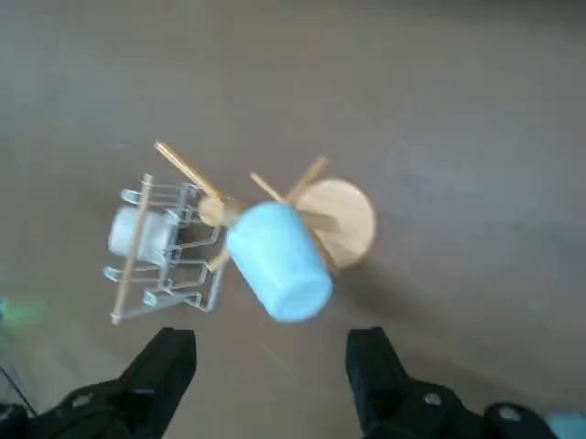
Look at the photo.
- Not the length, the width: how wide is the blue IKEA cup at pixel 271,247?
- 6.4 cm
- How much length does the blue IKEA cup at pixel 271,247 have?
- 10.5 cm
